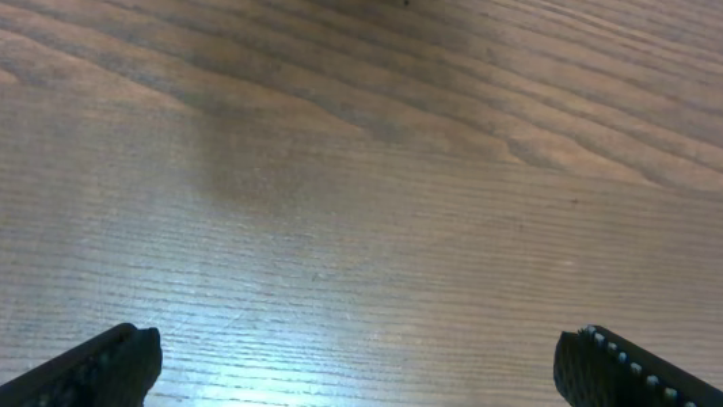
[INFO] depth of pixel (446, 320): 9.5 inches.
[INFO] pixel (96, 292) distance to camera: 7.9 inches.
[INFO] pixel (693, 272) camera depth: 11.0 inches.
[INFO] pixel (395, 171) depth (from camera): 9.1 inches.
